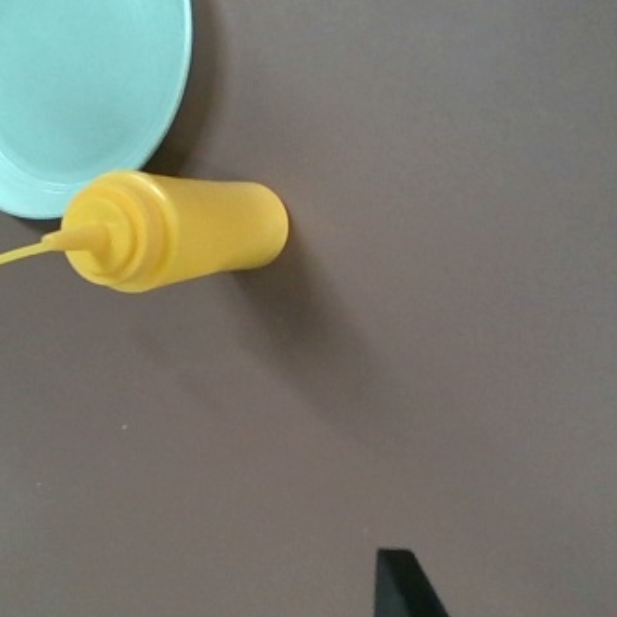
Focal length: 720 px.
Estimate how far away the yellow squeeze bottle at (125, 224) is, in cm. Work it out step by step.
Actual span ≈ 4.4 cm
Edge pixels: (121, 290), (130, 171)
Span in pixels = √((130 − 121)² + (290 − 171)²) = 119 px
Distance = focal length × actual span / span in pixels = 720 × 4.4 / 119 = 26.6 cm
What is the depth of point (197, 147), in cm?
40.8
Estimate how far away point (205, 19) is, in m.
0.400
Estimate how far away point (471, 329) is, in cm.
34.9
